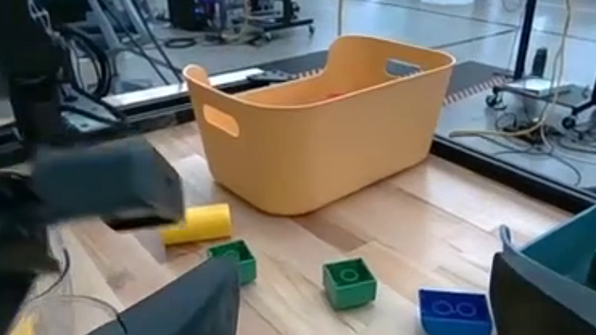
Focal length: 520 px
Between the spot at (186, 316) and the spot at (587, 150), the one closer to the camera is the spot at (186, 316).
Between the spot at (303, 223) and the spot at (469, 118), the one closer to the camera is the spot at (303, 223).
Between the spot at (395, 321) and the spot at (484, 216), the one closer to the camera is the spot at (395, 321).
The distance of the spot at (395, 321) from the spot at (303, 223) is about 15.2cm.
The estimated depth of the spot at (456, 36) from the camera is 473.4cm.
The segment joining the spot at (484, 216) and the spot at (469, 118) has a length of 281.2cm.
